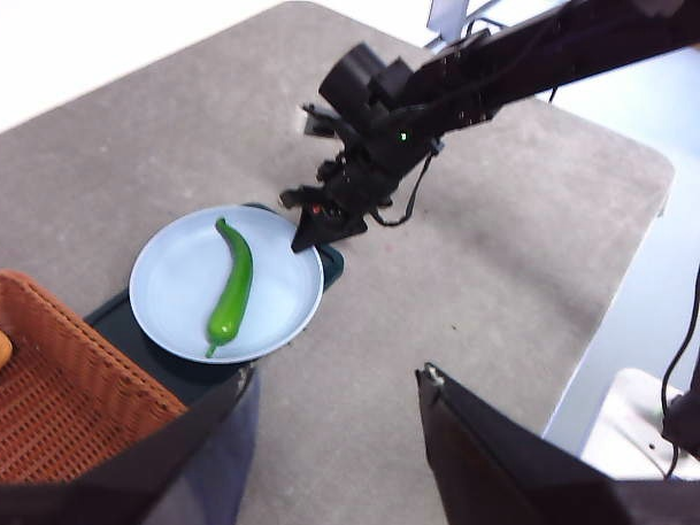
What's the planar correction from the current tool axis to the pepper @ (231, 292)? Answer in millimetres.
118mm to the left, then 141mm down
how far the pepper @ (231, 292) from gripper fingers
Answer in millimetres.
roughly 444mm
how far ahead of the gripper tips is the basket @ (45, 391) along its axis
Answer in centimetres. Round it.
roughly 30cm
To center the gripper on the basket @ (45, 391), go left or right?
left
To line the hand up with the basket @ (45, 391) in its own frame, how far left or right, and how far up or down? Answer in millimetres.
270mm to the left, then 194mm down
